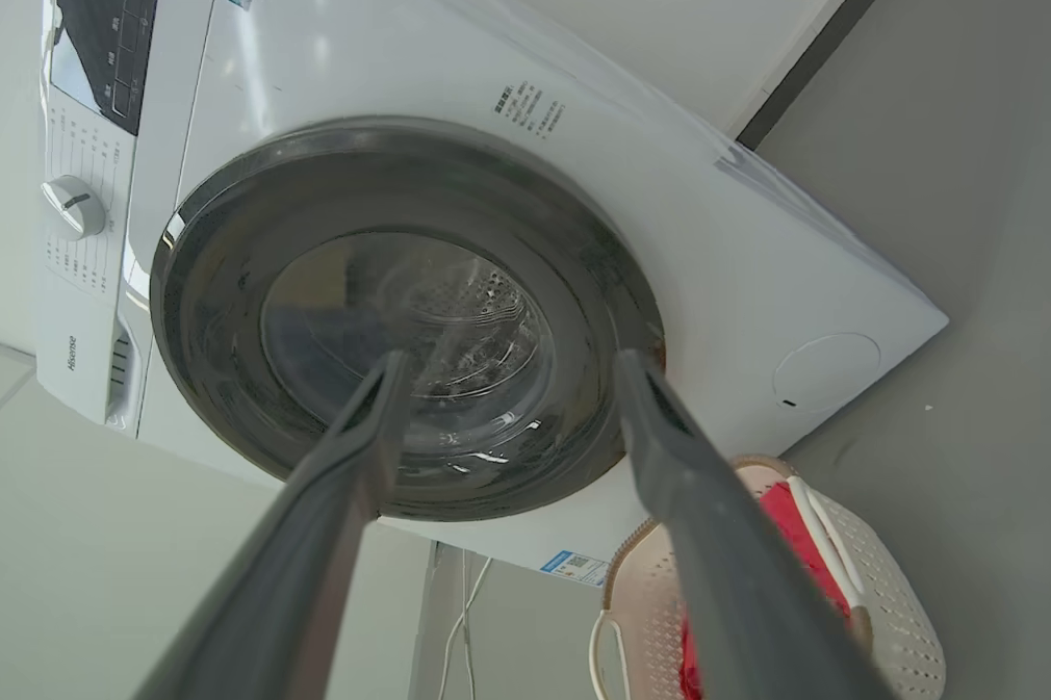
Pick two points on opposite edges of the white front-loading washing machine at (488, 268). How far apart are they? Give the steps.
Actual size ≈ 81.2 cm
Opposite edges: (46, 129), (864, 387)
Size in pixels = √((864 - 46)² + (387 - 129)²) = 858 px
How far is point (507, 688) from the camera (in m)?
1.02
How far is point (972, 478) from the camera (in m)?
0.46
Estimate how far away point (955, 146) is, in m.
0.60
